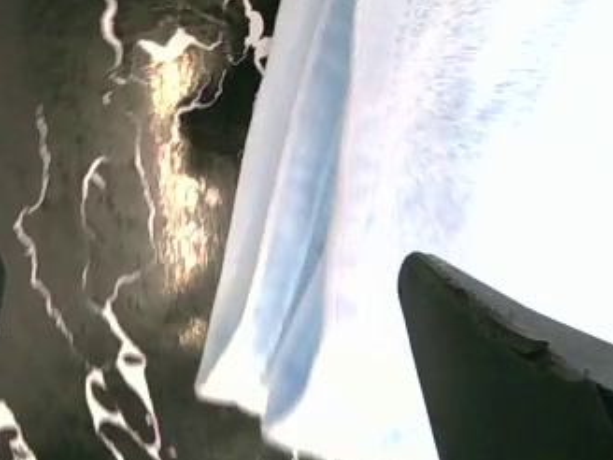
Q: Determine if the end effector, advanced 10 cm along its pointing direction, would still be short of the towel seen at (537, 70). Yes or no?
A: No
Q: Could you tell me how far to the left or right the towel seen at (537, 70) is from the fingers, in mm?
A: Right: 84 mm
